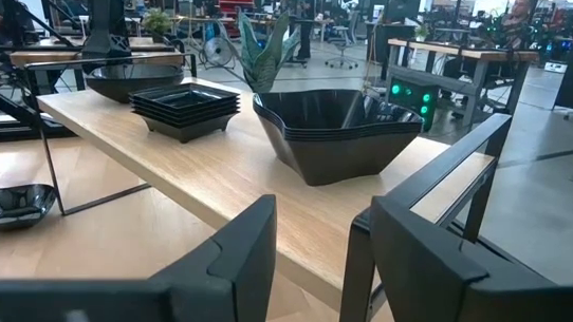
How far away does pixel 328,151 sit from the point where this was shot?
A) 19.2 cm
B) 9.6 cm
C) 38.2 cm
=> A)
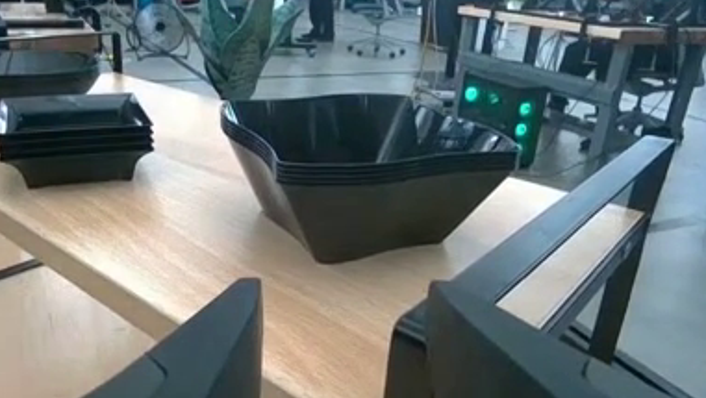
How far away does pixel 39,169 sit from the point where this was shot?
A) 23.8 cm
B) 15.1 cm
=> A)
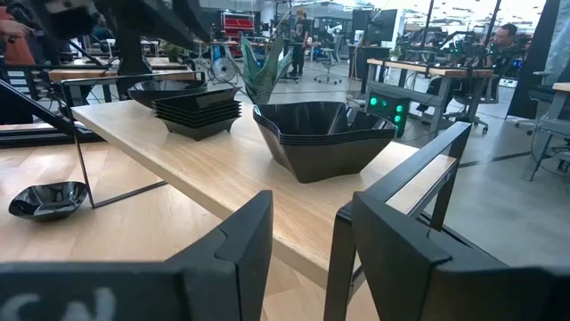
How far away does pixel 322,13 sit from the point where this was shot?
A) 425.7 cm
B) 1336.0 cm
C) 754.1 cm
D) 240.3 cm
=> A)
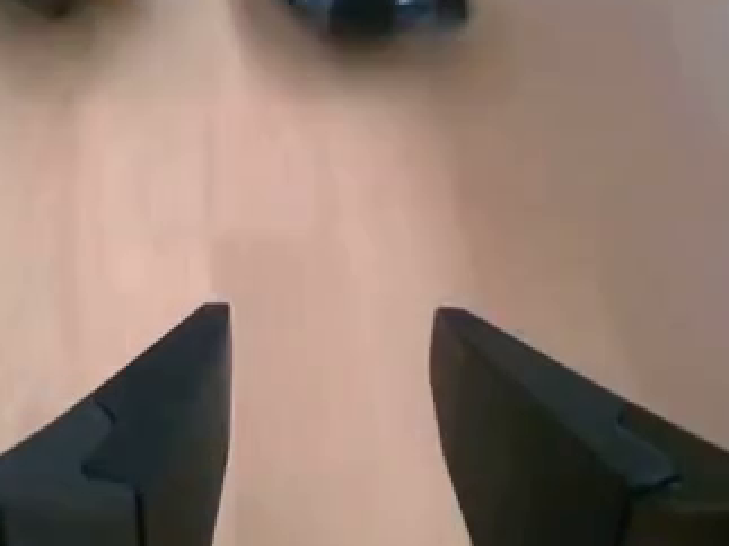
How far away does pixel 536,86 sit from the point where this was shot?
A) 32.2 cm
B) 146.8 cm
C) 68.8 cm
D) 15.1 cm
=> A)
